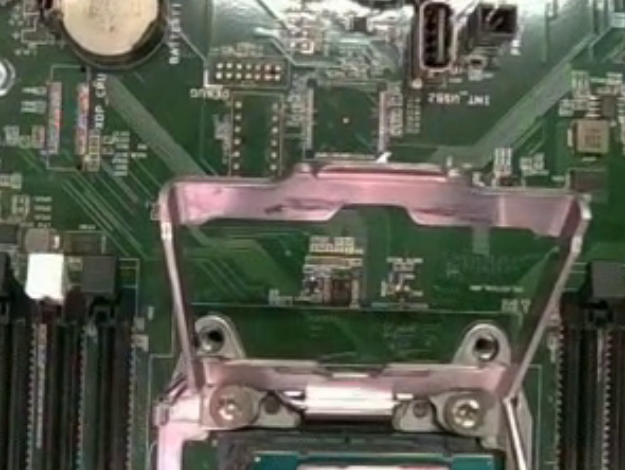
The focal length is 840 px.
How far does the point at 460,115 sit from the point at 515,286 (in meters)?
0.037

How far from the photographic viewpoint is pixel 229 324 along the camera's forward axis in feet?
0.561

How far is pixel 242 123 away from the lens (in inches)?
6.82

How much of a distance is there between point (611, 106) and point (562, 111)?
0.033ft

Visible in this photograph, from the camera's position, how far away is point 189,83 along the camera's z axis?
0.173 meters

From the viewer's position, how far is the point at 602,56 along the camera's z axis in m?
0.175

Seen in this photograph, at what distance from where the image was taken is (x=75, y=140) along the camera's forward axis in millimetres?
172

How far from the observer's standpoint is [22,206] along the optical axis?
6.77 inches

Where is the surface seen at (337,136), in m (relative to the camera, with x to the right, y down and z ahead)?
(0.005, -0.020, 0.173)

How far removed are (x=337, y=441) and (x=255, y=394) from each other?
0.061 ft

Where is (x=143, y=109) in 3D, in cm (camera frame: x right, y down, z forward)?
(-3.5, -2.6, 17.3)

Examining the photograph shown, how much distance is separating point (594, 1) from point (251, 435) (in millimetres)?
114

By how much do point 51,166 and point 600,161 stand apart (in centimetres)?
11.3

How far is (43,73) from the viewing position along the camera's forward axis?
0.566 feet

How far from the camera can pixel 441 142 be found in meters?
0.174

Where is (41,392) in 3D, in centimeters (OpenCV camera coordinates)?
(-5.4, 3.1, 16.8)

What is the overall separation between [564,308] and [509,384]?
0.021m

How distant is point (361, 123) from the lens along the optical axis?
0.569 feet
